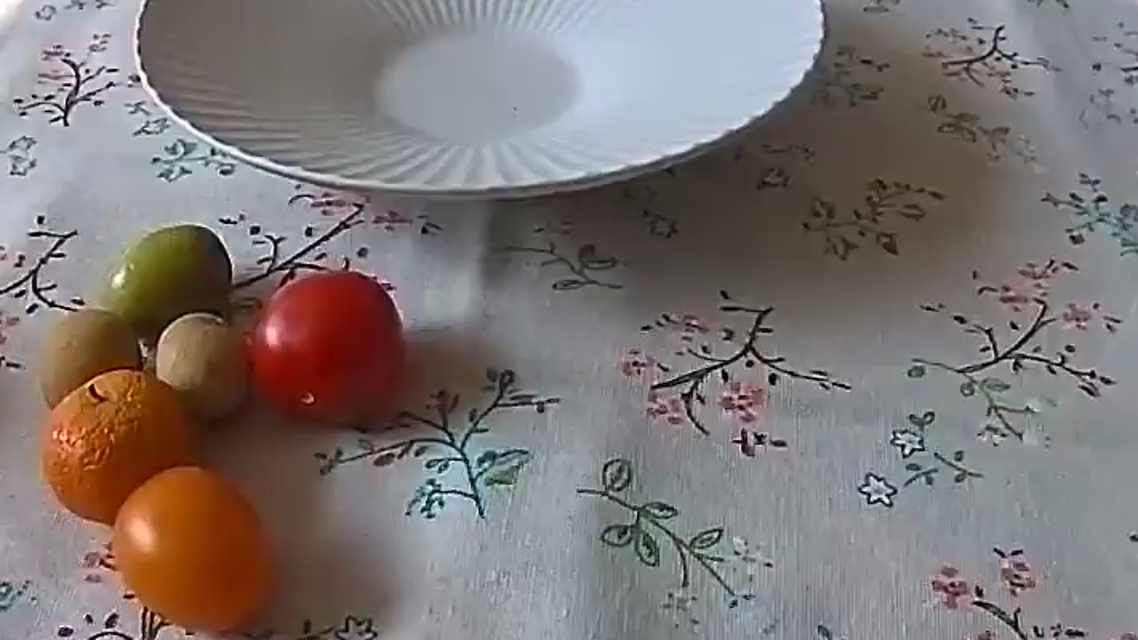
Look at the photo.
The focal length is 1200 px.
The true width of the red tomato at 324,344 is 3.7cm.
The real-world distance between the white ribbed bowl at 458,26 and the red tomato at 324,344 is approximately 17.3cm.
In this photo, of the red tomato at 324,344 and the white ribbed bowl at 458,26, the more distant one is the white ribbed bowl.
